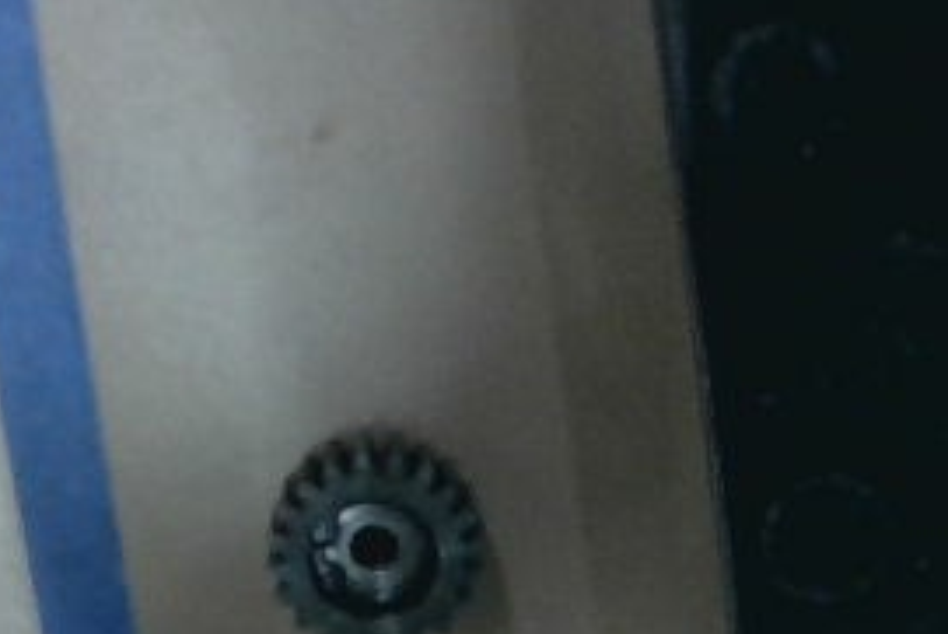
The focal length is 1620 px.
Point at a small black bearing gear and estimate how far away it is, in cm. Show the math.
Position in the image: (376, 523)
Edges: (271, 541), (484, 541)
Size in the image = 484 - 271 = 213 px
Real size: about 2.2 cm
Depth = focal length * real size / size in the image = 1620 * 2.2 / 213 = 16.7 cm
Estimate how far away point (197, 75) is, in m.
0.161
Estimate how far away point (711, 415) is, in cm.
16.0
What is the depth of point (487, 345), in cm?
16.7
